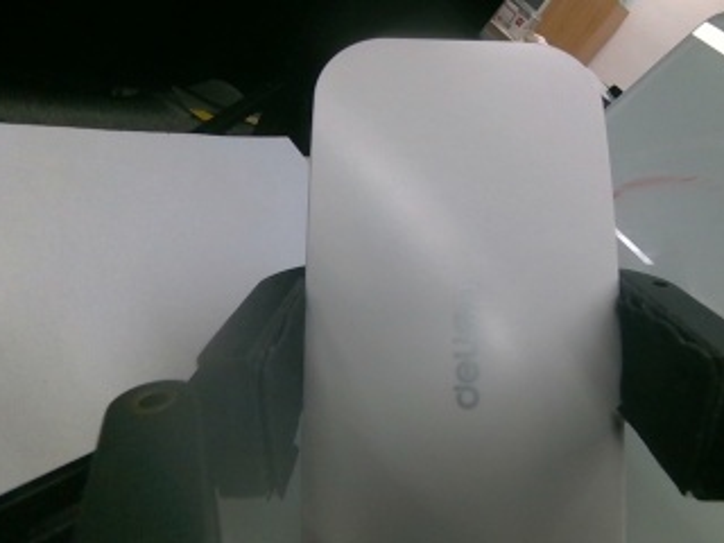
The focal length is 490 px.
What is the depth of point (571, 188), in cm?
9.1
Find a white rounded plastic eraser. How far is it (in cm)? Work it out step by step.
Pixel: (460, 446)
Edge pixels: (308, 291), (616, 291)
Span in the image = 616 - 308 = 308 px
Physical span ≈ 5.6 cm
Depth = focal length · physical span / span in the image = 490 · 5.6 / 308 = 8.9 cm
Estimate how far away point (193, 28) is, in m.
1.503
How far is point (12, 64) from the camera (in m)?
1.252
